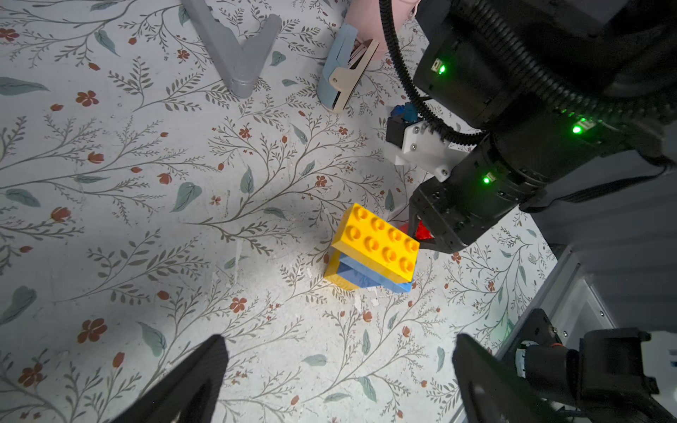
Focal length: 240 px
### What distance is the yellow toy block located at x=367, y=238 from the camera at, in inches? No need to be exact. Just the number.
7

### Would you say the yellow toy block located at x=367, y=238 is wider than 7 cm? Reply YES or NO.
NO

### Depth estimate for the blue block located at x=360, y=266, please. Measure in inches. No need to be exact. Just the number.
8

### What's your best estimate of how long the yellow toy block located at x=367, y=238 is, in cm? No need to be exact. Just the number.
6

